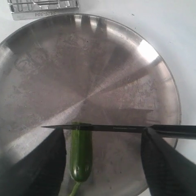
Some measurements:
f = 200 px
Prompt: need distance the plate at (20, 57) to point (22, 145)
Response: 12.0 cm

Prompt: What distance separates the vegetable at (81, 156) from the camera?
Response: 22.8 cm

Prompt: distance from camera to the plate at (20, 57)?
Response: 27.9 cm

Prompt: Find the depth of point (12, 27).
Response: 30.3 cm

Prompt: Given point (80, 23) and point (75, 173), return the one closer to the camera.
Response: Point (75, 173)

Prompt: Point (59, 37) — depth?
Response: 30.2 cm

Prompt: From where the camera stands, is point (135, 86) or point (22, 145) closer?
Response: Point (22, 145)

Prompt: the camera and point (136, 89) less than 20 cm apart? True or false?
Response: False

